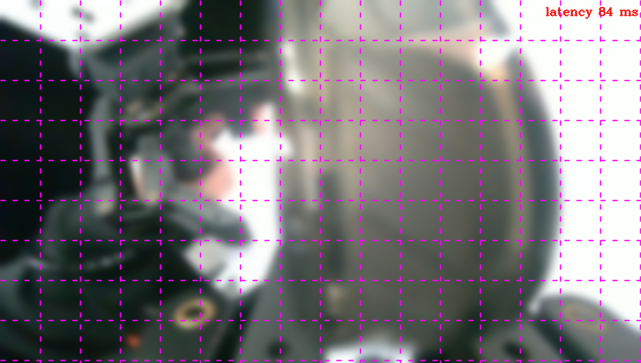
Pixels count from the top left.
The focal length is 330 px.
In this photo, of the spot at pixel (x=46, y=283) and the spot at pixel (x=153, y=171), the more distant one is the spot at pixel (x=46, y=283).
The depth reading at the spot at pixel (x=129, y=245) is 10.2 inches.
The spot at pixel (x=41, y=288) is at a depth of 10.7 inches.
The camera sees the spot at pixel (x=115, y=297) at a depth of 11.2 inches.
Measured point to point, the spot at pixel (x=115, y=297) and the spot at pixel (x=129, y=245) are 2.4 inches apart.
